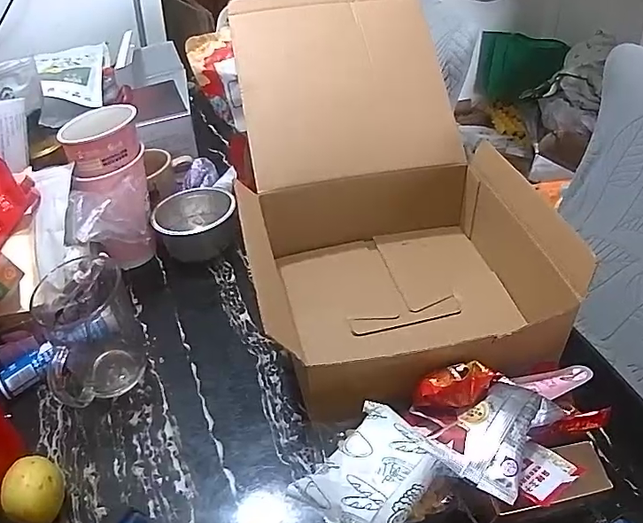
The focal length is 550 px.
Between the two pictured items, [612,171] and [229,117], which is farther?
[612,171]

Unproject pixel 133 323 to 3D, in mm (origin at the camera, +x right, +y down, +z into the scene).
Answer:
(-185, 56, 510)

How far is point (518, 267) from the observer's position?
50.5cm

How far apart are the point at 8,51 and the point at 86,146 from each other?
2.044ft

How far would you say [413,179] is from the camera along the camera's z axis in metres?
0.576

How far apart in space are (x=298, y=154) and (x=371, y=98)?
10.3 cm

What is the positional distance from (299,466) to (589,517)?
0.763 feet

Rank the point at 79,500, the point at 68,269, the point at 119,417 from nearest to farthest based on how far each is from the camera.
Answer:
the point at 79,500, the point at 119,417, the point at 68,269

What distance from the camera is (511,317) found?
0.509 metres

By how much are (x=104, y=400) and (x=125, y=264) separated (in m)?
0.186

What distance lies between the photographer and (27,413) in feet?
1.491

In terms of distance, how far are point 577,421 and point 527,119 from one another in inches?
78.59

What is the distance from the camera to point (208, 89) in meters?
0.575

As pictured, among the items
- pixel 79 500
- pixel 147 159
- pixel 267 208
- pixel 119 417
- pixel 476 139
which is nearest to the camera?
pixel 79 500

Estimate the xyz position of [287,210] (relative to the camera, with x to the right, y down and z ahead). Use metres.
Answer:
(-0.035, -0.053, 0.561)

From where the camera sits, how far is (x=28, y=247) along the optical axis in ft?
1.662

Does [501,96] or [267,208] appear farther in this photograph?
[501,96]

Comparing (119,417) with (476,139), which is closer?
(119,417)

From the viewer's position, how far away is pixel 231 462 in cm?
40.9

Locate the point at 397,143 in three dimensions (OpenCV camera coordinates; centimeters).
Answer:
(7.8, -12.7, 56.8)

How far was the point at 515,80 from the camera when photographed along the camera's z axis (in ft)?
7.008

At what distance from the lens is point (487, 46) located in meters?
2.135

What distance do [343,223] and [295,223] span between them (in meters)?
0.054
